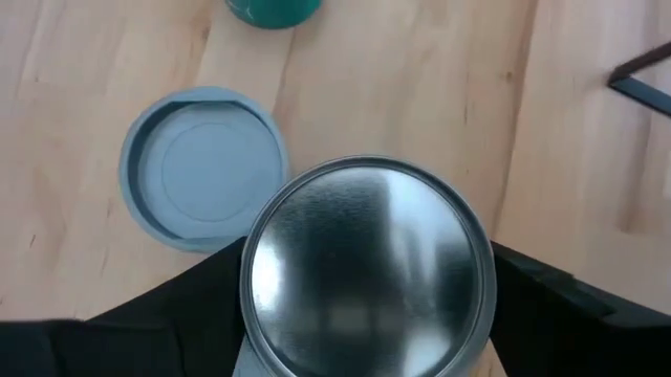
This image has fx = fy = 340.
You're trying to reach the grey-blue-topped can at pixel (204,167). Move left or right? left
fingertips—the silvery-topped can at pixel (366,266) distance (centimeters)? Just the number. 1.7
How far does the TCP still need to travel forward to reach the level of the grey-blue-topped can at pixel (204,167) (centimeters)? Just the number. 3.5
